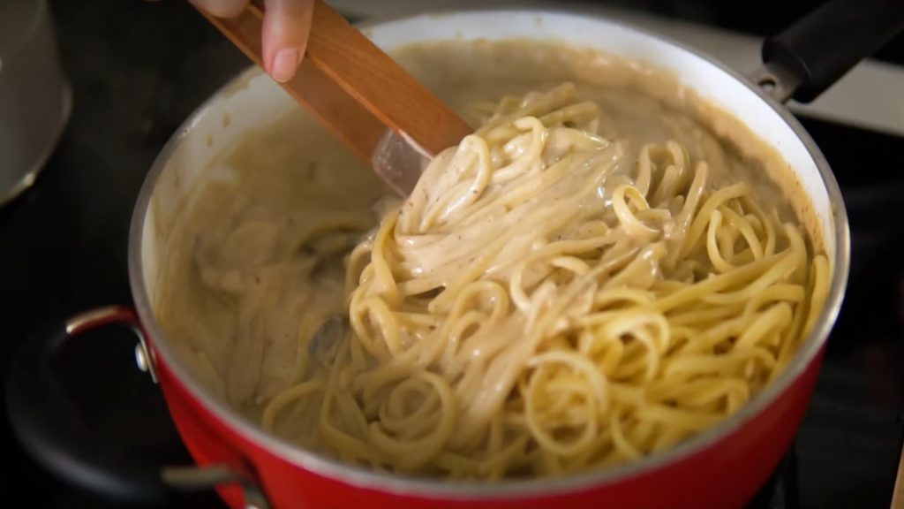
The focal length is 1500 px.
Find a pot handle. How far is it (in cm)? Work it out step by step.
Location: (77, 436)
Edges: (13, 360), (265, 507)
Apparent span = √((265 − 13)² + (507 − 360)²) = 292 px
True span ≈ 10.2 cm
Distance = focal length × true span / apparent span = 1500 × 10.2 / 292 = 52.4 cm
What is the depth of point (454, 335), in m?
0.61
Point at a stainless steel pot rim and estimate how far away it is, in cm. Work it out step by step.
Location: (508, 485)
Edges: (161, 355), (839, 306)
Apparent span = √((839 − 161)² + (355 − 306)²) = 680 px
True span ≈ 23.6 cm
Distance = focal length × true span / apparent span = 1500 × 23.6 / 680 = 52.1 cm
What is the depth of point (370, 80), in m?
0.64
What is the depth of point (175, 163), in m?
0.65
